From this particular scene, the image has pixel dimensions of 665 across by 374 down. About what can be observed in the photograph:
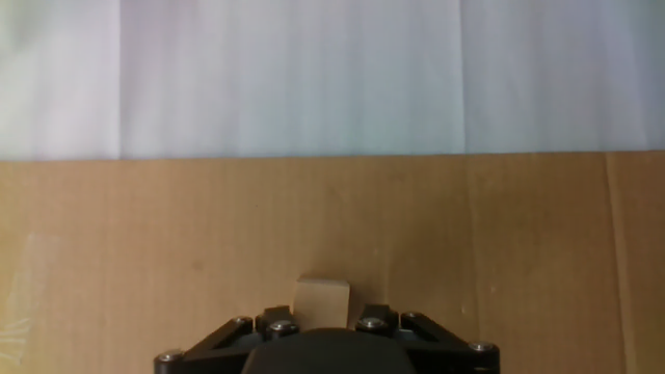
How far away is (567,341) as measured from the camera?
27.7 centimetres

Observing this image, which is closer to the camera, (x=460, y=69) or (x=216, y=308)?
(x=216, y=308)

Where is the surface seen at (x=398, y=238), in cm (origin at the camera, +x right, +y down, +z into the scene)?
(3.8, 3.4, 28.4)

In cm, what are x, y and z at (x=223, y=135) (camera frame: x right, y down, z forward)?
(-7.0, -3.0, 29.4)

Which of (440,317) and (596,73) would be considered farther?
(596,73)

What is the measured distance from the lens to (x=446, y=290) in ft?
0.919

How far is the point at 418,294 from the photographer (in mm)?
280

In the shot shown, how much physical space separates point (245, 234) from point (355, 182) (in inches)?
2.90

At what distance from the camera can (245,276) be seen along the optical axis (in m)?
0.279

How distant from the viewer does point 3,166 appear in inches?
11.21

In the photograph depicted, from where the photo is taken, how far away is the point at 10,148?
0.289 metres

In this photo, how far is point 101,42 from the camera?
0.981ft

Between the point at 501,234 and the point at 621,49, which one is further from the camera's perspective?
the point at 621,49

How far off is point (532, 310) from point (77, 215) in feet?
0.907

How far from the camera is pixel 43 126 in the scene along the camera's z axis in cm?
29.2

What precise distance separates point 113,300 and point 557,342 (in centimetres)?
26.1

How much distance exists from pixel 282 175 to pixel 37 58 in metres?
0.171

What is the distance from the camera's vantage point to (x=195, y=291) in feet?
0.911

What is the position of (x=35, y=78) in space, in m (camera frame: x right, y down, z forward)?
(-0.188, -0.065, 0.295)

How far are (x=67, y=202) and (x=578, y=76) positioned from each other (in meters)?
0.327

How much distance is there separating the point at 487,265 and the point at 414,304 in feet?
0.165
